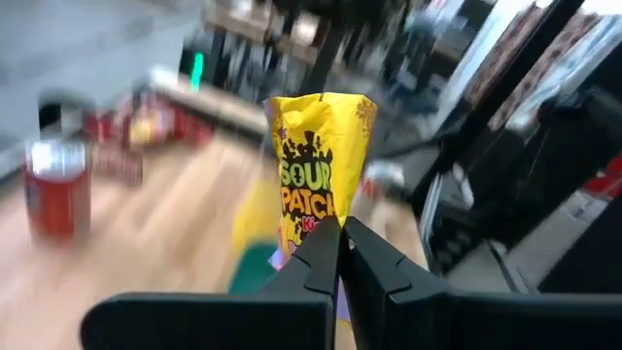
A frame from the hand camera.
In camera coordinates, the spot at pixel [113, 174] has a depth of 53.1 centimeters.
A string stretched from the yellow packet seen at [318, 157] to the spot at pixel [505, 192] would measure 90.0 centimeters.
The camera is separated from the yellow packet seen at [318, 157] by 11.2 centimeters.
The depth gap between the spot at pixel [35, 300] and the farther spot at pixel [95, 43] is 236.8 centimeters.
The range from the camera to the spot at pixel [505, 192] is 84.5 centimeters.
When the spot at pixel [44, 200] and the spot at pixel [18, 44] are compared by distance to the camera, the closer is the spot at pixel [44, 200].
